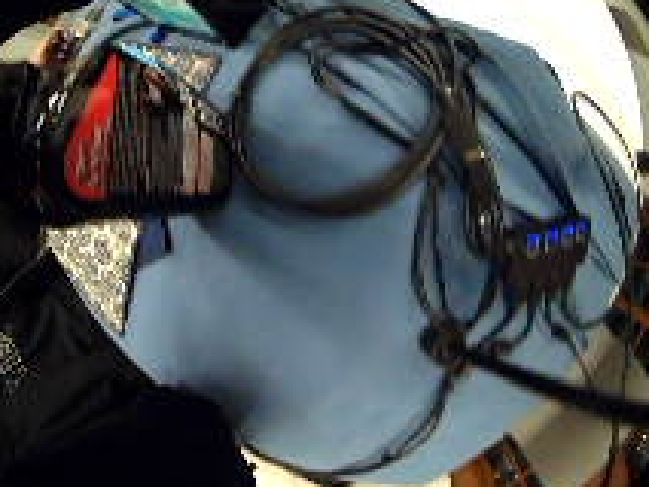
Depth comparison of the point at (485, 171) and the point at (211, 394): the farther is the point at (211, 394).
The 3D distance between the point at (485, 171) and the point at (211, 394) comes to 12.6 inches.
The depth of the point at (233, 44) is 6.2 inches.
A string stretched from the point at (443, 202) to the point at (476, 159) would measure 1.8 inches.
Measured from the camera, the point at (443, 202) is 6.3 inches away.
